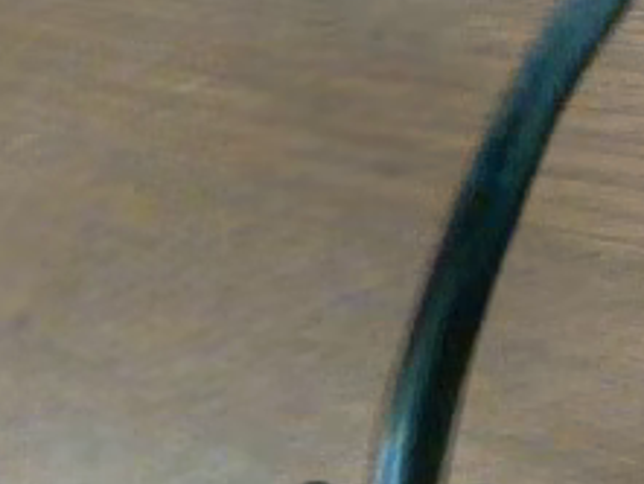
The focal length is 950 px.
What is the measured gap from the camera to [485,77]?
0.244 m

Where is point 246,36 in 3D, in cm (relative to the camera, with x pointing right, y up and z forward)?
(-2.2, 6.2, 28.3)

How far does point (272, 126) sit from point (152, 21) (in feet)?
0.207

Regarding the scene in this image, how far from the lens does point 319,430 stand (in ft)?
0.780

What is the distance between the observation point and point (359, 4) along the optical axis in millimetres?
268

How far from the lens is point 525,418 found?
215mm

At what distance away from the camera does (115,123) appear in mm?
297

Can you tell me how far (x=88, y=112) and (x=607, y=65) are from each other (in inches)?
6.39

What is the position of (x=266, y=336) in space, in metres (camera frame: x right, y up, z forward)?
(-0.014, -0.024, 0.252)

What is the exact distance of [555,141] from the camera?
230 mm

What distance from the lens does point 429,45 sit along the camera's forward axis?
0.833 ft

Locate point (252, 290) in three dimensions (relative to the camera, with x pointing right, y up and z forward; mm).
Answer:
(-18, -13, 258)

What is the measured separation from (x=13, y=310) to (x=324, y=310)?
105 mm

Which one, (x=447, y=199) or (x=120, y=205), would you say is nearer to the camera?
(x=447, y=199)

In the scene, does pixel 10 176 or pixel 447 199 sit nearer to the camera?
pixel 447 199

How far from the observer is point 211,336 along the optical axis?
0.853 feet

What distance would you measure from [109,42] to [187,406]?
124 mm

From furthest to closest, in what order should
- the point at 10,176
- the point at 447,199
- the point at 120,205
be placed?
the point at 10,176, the point at 120,205, the point at 447,199

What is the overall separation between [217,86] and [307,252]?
0.209 feet

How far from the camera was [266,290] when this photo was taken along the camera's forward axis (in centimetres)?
25.6

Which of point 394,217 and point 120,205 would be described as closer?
point 394,217

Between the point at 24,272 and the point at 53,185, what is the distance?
0.093ft

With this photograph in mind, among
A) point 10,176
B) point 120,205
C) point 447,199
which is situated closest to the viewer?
point 447,199
